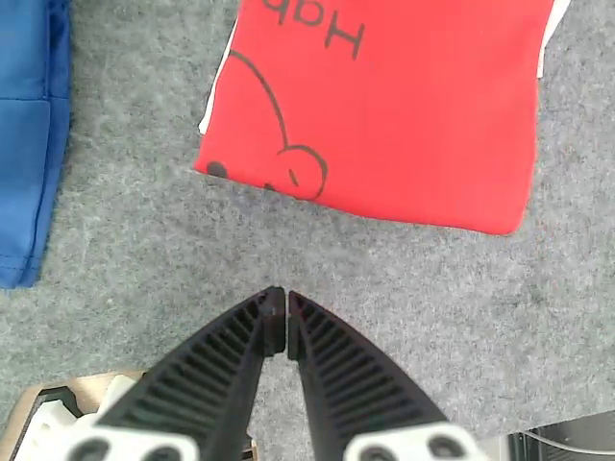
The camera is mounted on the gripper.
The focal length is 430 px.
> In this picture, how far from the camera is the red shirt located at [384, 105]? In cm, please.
19.0
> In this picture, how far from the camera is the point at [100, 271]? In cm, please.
24.3
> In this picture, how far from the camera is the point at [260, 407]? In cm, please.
27.6
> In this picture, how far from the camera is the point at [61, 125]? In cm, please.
22.7
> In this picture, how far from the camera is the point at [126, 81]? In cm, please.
23.4
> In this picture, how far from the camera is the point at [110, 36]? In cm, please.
23.0
